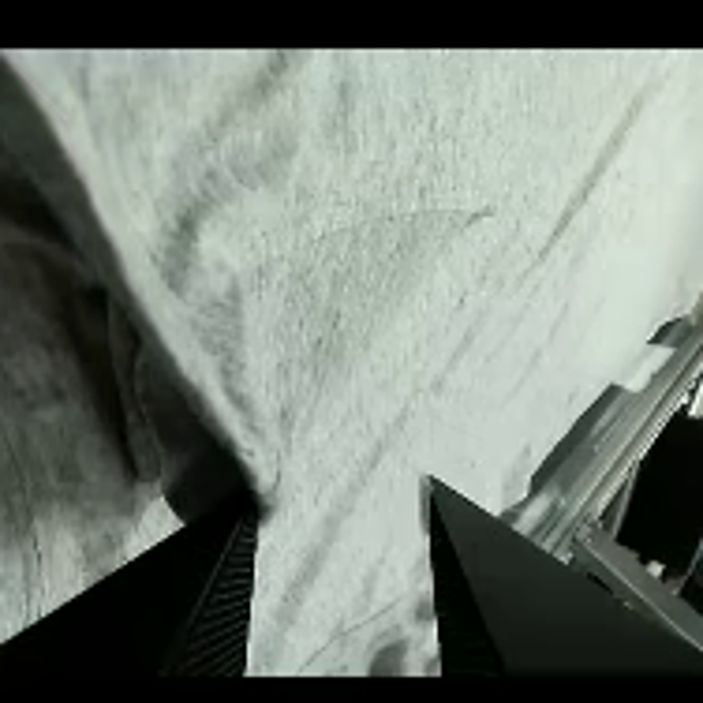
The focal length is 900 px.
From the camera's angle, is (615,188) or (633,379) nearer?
(615,188)

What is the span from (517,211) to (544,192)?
25mm

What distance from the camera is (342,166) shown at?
25.7 centimetres

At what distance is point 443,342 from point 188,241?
0.17 metres

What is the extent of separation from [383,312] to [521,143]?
99mm

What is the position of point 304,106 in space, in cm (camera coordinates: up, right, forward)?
(6.4, -1.2, 23.5)

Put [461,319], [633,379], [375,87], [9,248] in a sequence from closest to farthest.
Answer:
[9,248], [375,87], [461,319], [633,379]

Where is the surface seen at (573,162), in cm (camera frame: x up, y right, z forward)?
(8.5, 10.0, 41.0)

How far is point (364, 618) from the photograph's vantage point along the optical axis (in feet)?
1.31

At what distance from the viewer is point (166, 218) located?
0.671 feet

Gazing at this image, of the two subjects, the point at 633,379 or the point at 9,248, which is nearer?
the point at 9,248

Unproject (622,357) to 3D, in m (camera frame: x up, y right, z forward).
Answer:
(-0.004, 0.193, 0.642)

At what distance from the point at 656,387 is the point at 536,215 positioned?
491 millimetres

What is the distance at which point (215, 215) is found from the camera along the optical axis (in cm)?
21.8

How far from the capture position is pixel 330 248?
267 millimetres

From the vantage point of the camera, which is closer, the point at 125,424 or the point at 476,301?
the point at 125,424

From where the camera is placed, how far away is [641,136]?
0.48m

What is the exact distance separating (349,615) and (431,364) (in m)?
0.12

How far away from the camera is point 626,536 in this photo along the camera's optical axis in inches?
32.49

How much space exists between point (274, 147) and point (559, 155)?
0.20 meters

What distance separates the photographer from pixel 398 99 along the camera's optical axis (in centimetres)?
27.1

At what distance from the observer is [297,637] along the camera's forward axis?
0.35m

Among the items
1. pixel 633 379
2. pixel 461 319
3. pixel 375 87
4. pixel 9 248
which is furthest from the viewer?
pixel 633 379
